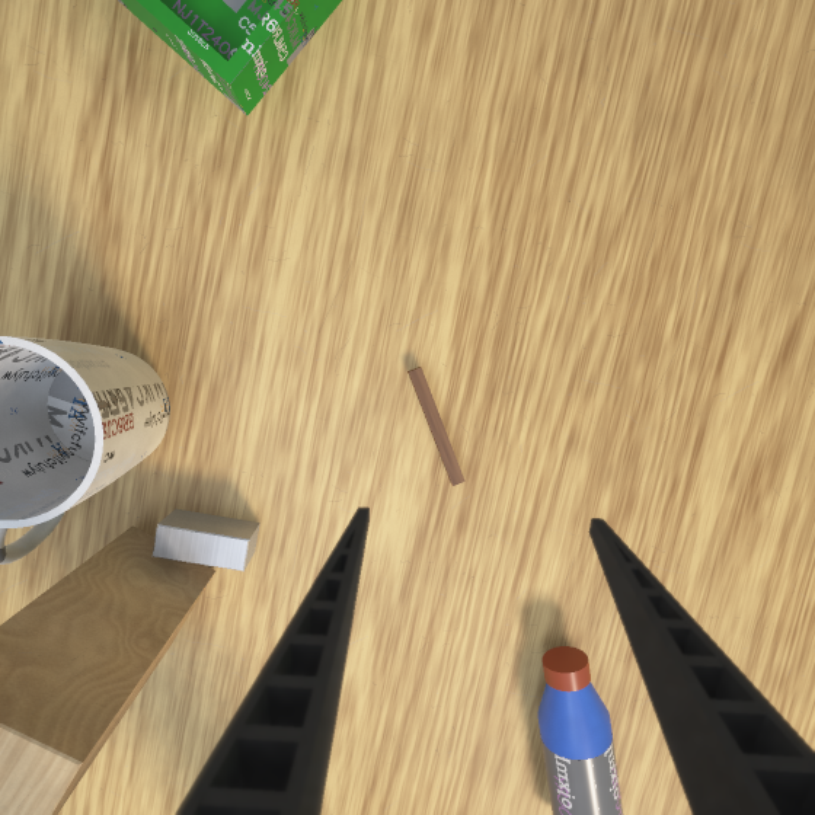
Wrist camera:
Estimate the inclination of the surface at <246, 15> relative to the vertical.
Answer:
90 degrees.
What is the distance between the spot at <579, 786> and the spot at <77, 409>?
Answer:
40.1 cm.
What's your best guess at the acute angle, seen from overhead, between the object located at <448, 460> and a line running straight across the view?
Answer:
69 degrees.
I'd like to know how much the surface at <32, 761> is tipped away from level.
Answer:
0 degrees.
